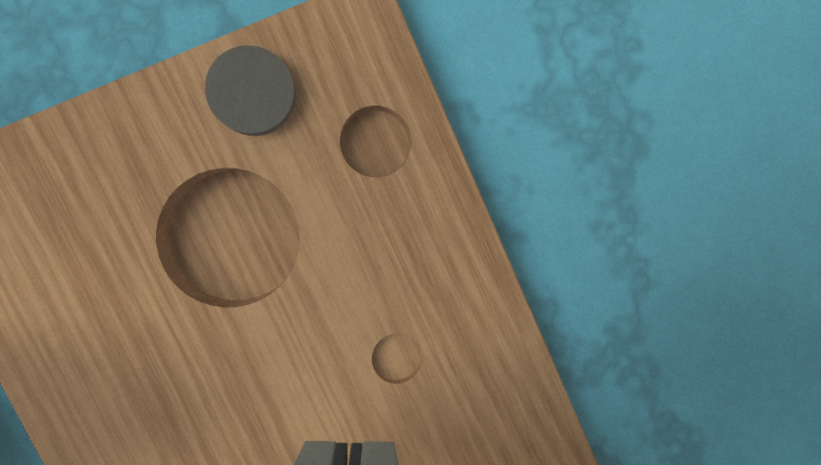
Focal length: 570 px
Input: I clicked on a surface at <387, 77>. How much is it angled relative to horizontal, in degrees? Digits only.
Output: 0
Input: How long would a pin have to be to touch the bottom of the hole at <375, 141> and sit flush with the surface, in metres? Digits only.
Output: 0.008
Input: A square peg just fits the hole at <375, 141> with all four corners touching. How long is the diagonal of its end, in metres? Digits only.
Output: 0.021
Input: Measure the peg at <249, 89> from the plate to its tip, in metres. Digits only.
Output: 0.007
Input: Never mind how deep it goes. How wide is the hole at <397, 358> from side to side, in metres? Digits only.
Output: 0.016
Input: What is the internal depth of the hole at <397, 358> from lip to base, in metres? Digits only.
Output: 0.004
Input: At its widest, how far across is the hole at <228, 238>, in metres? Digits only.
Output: 0.041
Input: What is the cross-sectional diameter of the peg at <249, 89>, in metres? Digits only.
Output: 0.024
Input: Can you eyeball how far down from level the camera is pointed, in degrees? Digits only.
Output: 83
